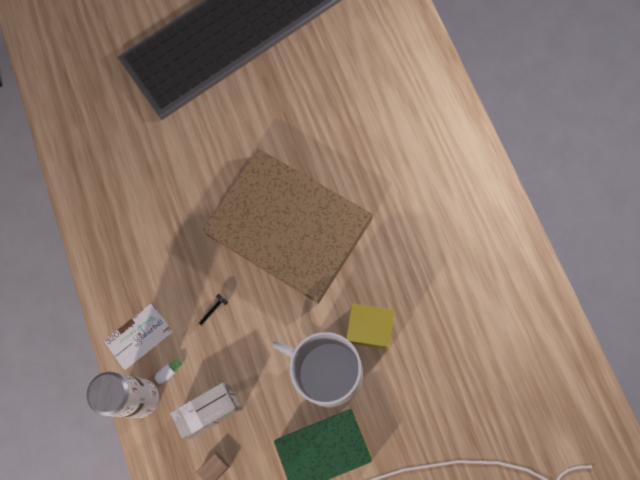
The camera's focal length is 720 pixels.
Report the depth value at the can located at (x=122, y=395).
Roughly 88.0 cm from the viewpoint.
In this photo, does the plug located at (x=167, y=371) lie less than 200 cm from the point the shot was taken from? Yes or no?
yes
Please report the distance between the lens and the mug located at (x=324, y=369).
Approximately 99.7 cm.
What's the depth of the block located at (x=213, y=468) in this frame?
About 95.9 cm.
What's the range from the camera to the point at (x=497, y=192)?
It's roughly 104.7 cm from the lens.
